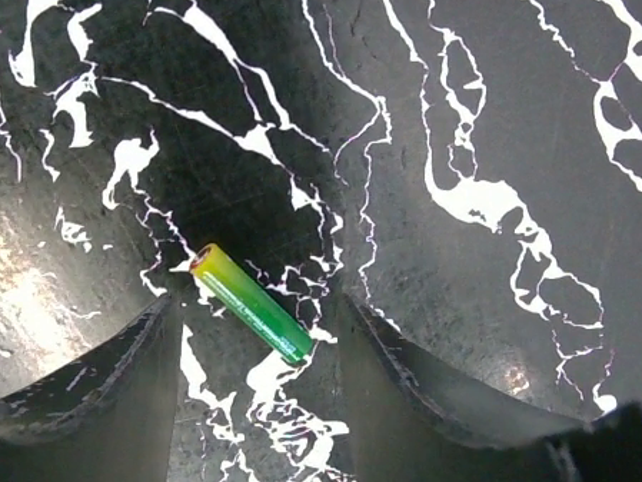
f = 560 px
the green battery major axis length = 4cm
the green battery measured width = 1cm
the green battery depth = 15cm
